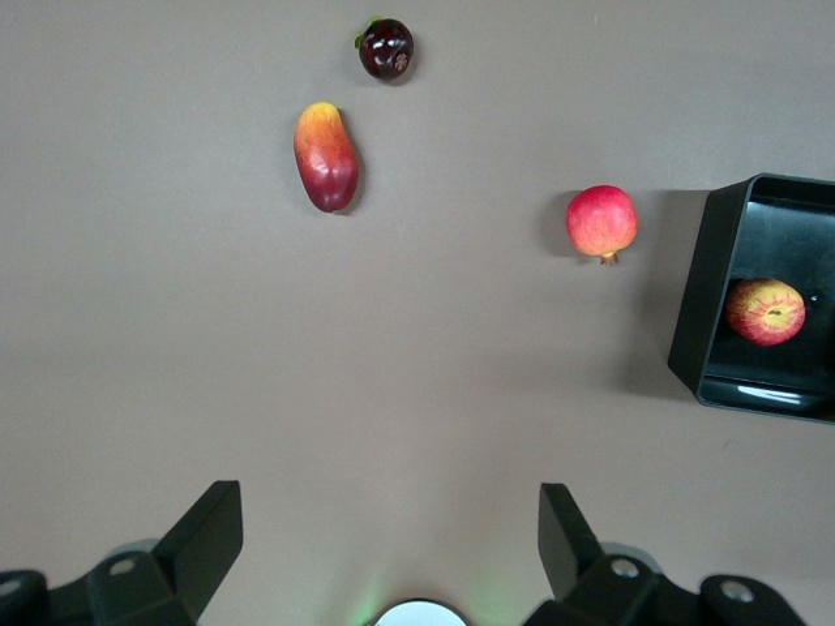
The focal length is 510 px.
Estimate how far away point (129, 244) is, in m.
0.650
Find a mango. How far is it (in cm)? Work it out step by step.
Location: (326, 157)
Endpoints: (309, 107), (342, 208)
Apparent size = sqrt((342 - 309)**2 + (208 - 107)**2) = 106 px
Physical size ~ 11.5 cm
Distance = focal length * physical size / apparent size = 510 * 11.5 / 106 = 55.3 cm
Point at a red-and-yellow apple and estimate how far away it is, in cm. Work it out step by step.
Location: (763, 307)
Endpoints: (765, 278), (765, 346)
Apparent size = 346 - 278 = 68 px
Physical size ~ 7.5 cm
Distance = focal length * physical size / apparent size = 510 * 7.5 / 68 = 56.2 cm
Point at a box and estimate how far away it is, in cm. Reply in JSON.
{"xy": [766, 227], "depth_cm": 59.3}
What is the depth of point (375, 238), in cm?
62.6
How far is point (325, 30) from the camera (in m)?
0.583
